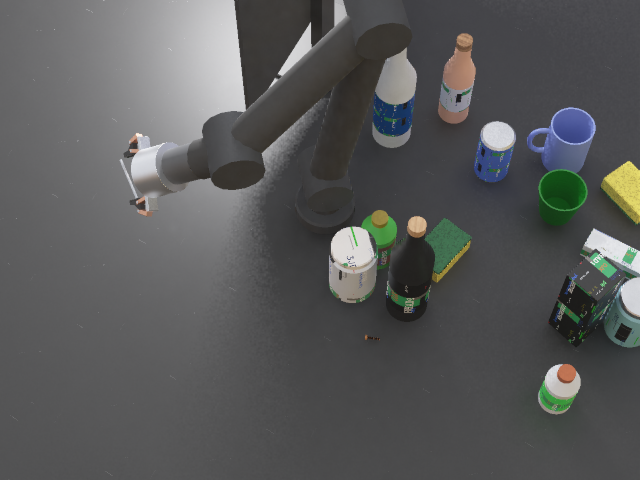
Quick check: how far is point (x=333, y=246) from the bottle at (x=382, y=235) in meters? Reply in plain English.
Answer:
The distance of point (x=333, y=246) from the bottle at (x=382, y=235) is about 0.10 m.
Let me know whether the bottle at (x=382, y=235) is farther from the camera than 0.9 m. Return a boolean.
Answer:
True
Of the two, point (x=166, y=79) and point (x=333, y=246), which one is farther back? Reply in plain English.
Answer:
In this photo, of point (x=166, y=79) and point (x=333, y=246), the more distant one is point (x=166, y=79).
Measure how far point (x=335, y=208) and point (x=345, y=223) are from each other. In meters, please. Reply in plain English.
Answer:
The direct distance between point (x=335, y=208) and point (x=345, y=223) works out to 0.06 m.
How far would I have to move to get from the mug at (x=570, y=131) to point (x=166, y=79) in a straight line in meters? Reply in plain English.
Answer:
The Euclidean distance from the mug at (x=570, y=131) to point (x=166, y=79) measures 0.81 m.
